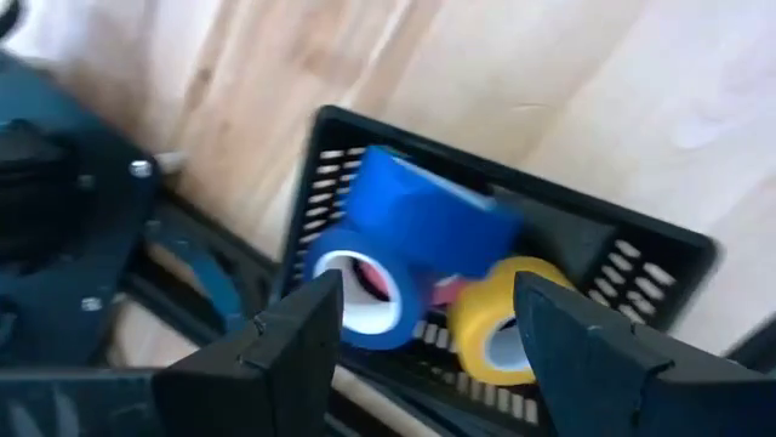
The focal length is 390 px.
physical length of the blue tape roll at <445, 225> (mm): 64
the blue tape roll at <445, 225> - width (mm): 31
the blue tape roll at <445, 225> or the black basket at <634, 261> farther away: black basket
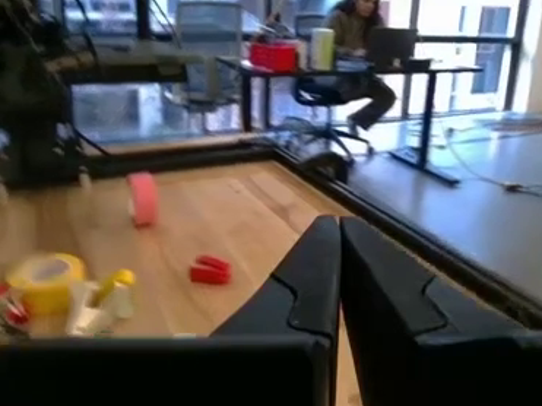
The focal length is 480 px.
the tape roll at <44, 276> - width (mm): 51
